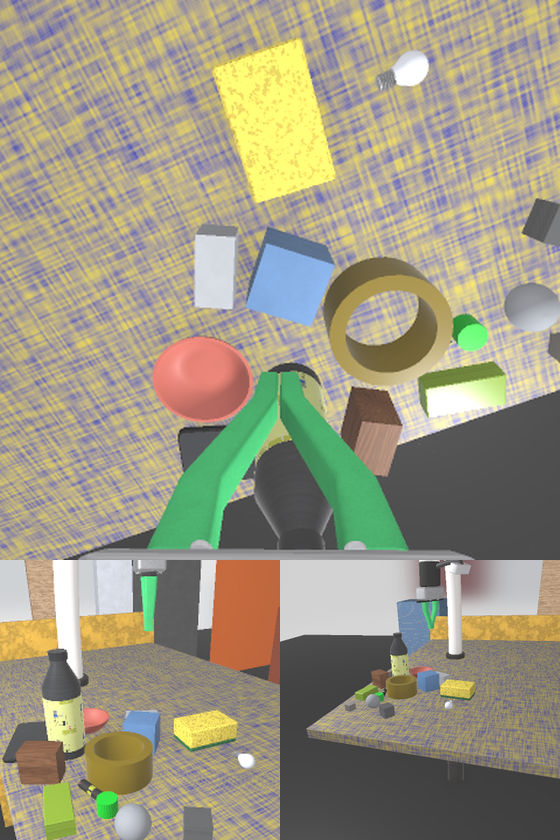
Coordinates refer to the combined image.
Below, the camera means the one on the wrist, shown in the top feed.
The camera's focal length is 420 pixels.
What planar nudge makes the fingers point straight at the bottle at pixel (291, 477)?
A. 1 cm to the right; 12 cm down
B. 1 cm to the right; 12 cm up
A
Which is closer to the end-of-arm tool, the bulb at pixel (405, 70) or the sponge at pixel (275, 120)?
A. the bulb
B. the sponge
B
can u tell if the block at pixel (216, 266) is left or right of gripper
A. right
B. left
B
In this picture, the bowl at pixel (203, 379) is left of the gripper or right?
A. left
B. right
A
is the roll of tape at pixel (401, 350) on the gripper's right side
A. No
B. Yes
B
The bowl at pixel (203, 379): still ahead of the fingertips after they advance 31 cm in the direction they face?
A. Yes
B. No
B
